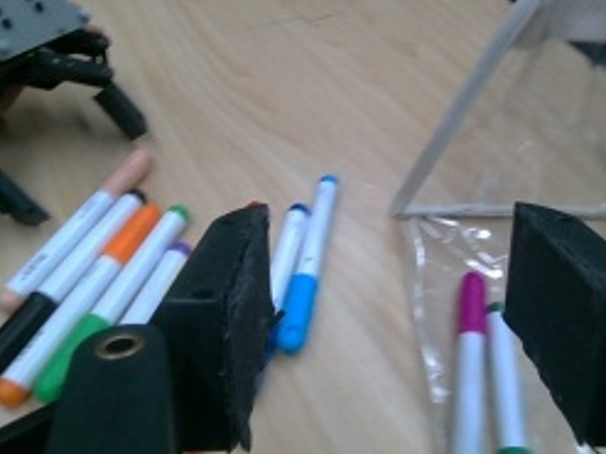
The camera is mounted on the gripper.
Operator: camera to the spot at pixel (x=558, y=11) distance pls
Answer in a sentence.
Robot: The camera is separated from the spot at pixel (x=558, y=11) by 291 mm.
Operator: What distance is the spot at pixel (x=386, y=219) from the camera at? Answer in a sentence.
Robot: The camera sees the spot at pixel (x=386, y=219) at a depth of 372 mm.
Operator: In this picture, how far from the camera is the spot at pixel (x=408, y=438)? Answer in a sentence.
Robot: From the viewpoint of this photo, the spot at pixel (x=408, y=438) is 281 mm away.
